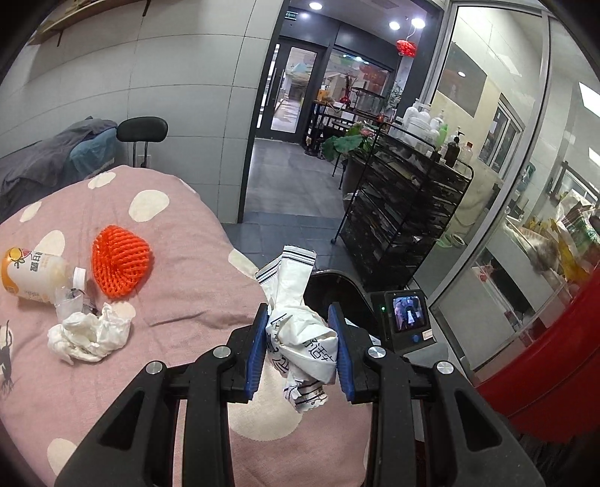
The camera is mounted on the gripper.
Input: I want the one farther from the camera, the point at (135,123) or the point at (310,145).
Output: the point at (310,145)
Input: What is the depth value of the point at (266,168)?
Output: roughly 2.76 m
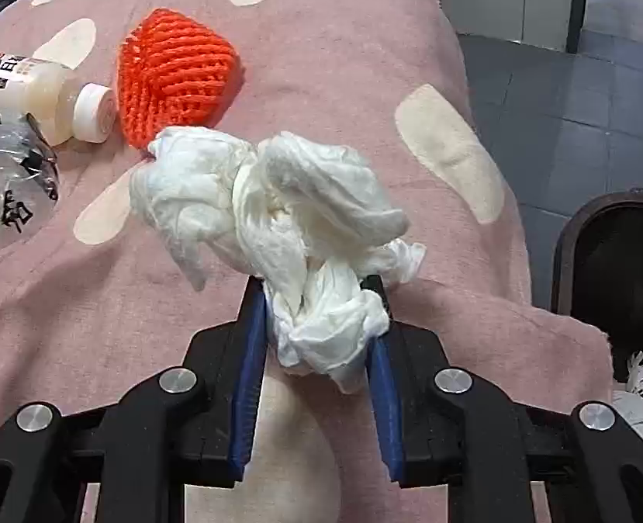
Input: I want the one farther from the camera, the point at (503,104) or the point at (333,185).
Output: the point at (503,104)
Input: What is the depth value of the point at (329,2)?
Output: roughly 0.25 m
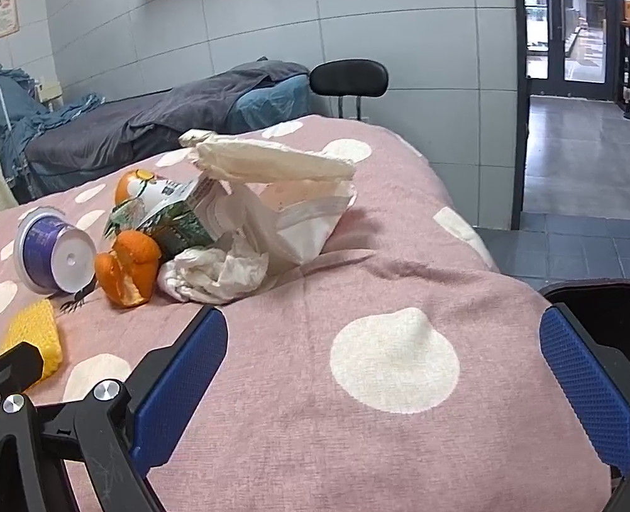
Input: I want the one farther from the camera, the point at (170,283) or the point at (87,152).
Output: the point at (87,152)
Input: What is the depth value of the point at (450,149)?
Output: roughly 1.36 m
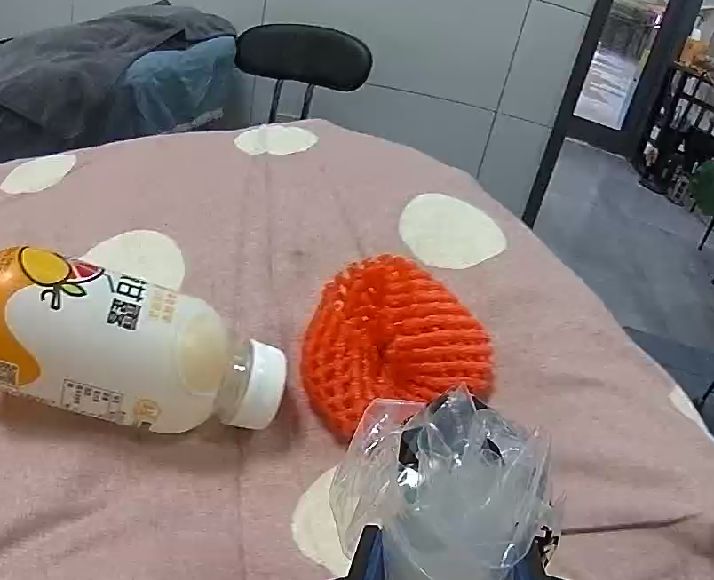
Input: I want the one farther from the camera, the point at (484,321) or the point at (186,544).
Output: the point at (484,321)
Input: What is the depth value of the point at (264,564)?
Output: roughly 0.18 m
